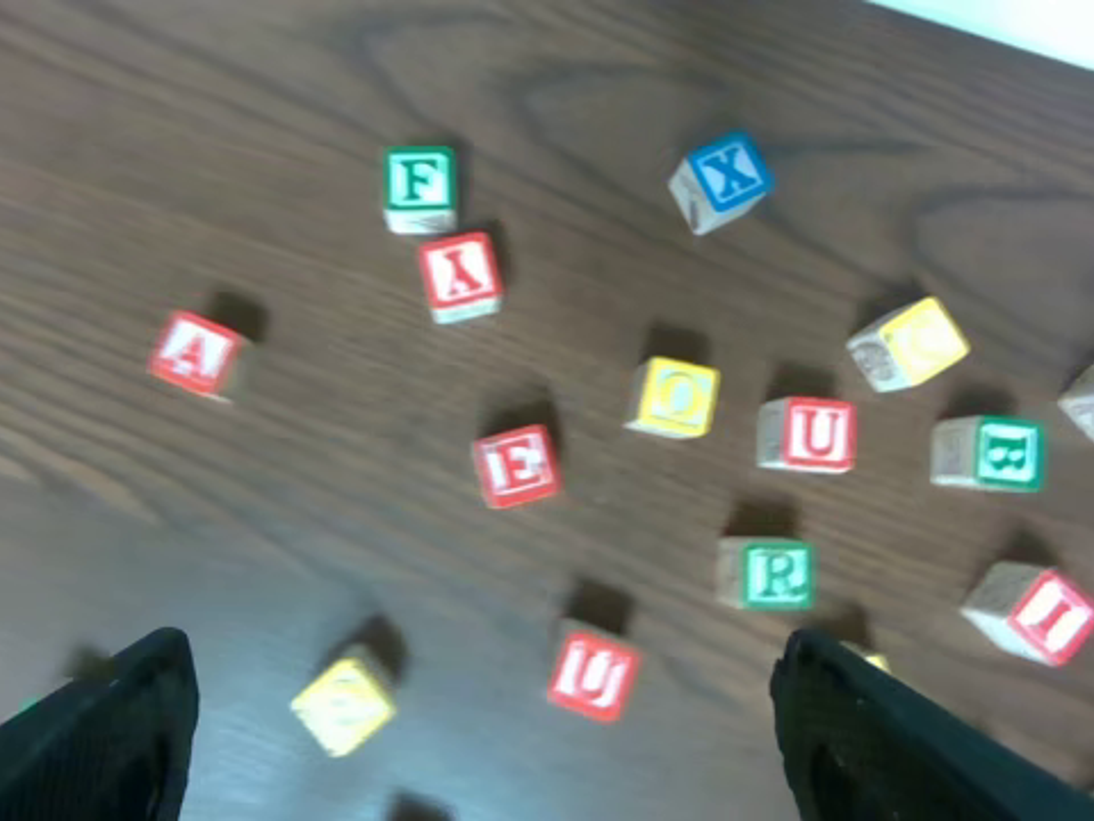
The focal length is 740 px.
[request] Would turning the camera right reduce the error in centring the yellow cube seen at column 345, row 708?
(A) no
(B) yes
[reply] A
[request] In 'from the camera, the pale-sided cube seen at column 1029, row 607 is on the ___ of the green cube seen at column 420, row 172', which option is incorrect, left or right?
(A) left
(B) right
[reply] A
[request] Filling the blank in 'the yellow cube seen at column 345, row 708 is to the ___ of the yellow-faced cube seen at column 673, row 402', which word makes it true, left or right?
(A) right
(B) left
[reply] B
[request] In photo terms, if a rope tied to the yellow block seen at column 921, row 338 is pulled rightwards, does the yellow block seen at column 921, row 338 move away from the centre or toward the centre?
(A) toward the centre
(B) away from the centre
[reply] B
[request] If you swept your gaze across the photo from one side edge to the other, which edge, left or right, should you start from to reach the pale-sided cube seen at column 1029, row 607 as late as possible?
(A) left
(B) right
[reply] A
